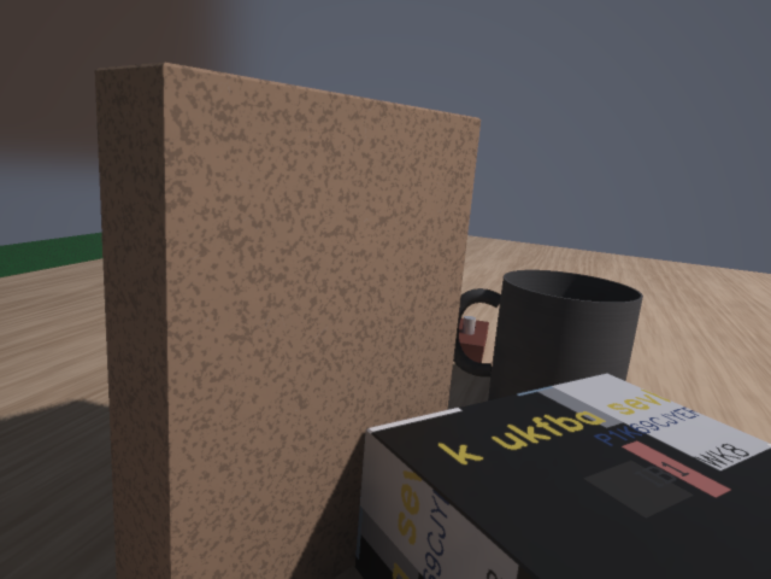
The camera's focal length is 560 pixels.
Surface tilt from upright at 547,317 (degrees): 0 degrees
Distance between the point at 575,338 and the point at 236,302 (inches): 9.1 inches
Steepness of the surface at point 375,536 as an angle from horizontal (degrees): 90 degrees
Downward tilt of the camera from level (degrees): 14 degrees
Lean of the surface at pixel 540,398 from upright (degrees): 90 degrees
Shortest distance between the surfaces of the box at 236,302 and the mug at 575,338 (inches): 4.2 inches
